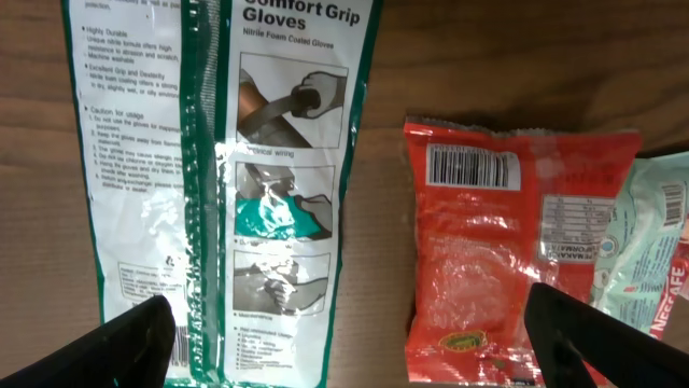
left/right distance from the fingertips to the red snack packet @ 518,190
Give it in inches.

right by 3.3in

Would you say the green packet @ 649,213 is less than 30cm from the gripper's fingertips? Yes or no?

yes

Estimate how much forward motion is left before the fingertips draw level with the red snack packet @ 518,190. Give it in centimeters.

7.8cm

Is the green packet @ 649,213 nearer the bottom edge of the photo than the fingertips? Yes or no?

no

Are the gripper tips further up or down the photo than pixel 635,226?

down

